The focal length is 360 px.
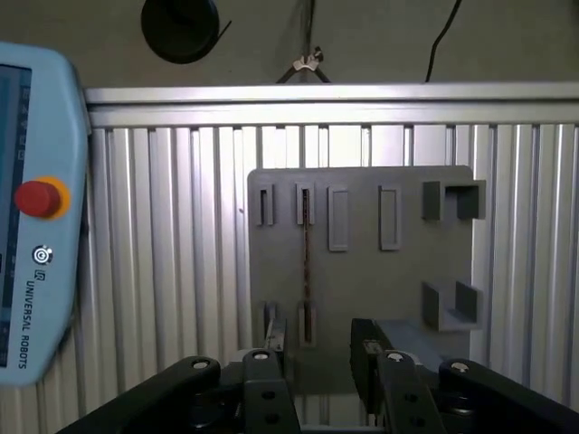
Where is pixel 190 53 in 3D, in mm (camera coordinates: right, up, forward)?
(-302, 506, 1076)

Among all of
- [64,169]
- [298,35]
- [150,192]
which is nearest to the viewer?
[64,169]

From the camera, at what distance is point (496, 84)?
0.327m

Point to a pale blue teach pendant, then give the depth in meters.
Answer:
[35, 226], 0.301 meters

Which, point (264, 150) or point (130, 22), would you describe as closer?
point (264, 150)

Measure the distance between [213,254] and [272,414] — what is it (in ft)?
0.863

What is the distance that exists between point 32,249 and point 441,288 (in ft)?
1.200

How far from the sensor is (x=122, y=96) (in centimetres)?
32.4

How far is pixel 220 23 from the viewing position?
1098 millimetres

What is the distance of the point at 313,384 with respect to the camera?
34.3 cm

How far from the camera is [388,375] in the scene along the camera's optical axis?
0.331 ft

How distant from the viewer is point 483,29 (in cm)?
109.4

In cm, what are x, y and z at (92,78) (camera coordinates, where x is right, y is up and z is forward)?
(-62.4, 45.1, 112.0)

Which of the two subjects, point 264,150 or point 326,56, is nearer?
point 264,150

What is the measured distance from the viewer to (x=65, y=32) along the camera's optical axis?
3.655 ft

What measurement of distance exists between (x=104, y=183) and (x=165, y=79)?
2.986 feet

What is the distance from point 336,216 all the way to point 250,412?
248mm

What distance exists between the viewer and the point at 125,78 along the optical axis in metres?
1.117
